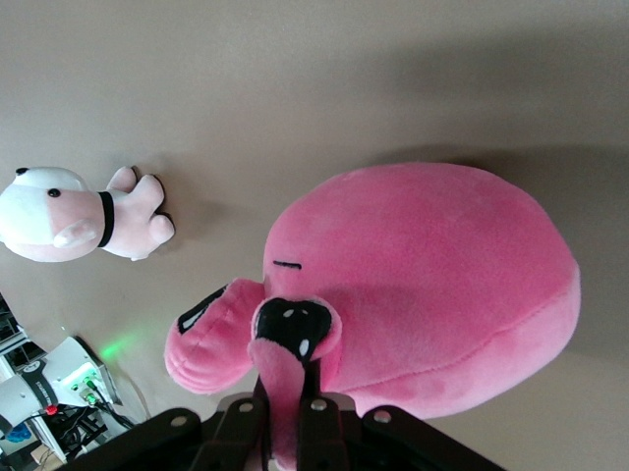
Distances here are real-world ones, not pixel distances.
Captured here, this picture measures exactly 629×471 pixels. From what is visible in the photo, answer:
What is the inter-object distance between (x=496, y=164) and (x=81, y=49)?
517 mm

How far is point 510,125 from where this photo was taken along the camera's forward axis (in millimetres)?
249

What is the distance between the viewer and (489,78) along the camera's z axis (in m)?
0.244

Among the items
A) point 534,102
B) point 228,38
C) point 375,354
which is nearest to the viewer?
point 375,354

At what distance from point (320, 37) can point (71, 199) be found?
1.076 ft

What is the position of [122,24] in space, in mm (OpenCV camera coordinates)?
(-217, -238, 420)

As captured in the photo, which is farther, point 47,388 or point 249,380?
point 47,388

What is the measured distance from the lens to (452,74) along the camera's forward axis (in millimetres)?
255

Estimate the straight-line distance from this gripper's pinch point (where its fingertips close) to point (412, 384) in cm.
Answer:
5.6

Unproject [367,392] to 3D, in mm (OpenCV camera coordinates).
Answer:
(23, 71, 173)

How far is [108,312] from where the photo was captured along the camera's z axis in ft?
2.772

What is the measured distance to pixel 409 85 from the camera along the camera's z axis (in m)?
0.275

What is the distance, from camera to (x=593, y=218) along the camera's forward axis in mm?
245

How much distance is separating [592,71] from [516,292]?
0.141 metres

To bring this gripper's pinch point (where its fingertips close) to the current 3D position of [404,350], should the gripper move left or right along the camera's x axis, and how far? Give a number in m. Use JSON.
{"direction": "right", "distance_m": 0.051}

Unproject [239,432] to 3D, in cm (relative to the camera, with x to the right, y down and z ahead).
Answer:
(-2.1, 5.3, 10.2)

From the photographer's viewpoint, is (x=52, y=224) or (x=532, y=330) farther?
(x=52, y=224)

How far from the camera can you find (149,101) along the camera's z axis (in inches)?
17.69

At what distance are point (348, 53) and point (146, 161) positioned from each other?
33.3cm

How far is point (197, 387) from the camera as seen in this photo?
19.5cm

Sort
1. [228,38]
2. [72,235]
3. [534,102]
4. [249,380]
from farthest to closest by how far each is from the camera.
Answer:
1. [249,380]
2. [72,235]
3. [228,38]
4. [534,102]

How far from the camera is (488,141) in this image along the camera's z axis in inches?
10.24

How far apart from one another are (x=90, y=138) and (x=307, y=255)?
0.516 metres

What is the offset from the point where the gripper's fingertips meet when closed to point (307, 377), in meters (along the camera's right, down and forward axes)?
(0.007, -0.010, -0.029)

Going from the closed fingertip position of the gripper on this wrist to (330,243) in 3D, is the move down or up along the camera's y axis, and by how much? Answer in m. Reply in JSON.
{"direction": "up", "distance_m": 0.056}

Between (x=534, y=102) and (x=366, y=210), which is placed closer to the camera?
(x=366, y=210)

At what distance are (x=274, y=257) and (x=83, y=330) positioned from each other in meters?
1.043
